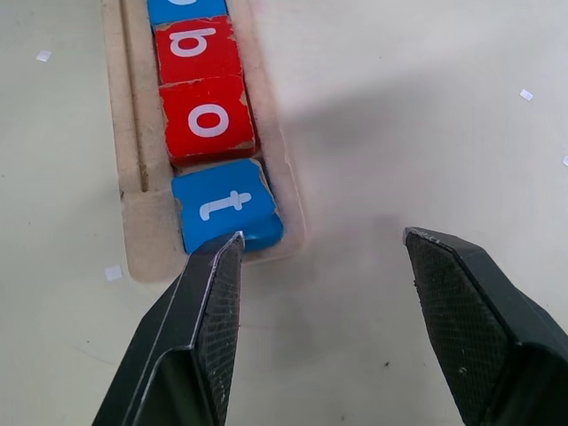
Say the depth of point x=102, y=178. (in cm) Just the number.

12.7

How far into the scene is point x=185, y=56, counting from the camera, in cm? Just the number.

13.6

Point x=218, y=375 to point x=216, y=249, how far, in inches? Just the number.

1.1

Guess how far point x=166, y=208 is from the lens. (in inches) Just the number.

4.8

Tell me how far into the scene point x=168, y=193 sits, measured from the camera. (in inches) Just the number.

4.9

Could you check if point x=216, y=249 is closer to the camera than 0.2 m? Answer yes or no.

yes

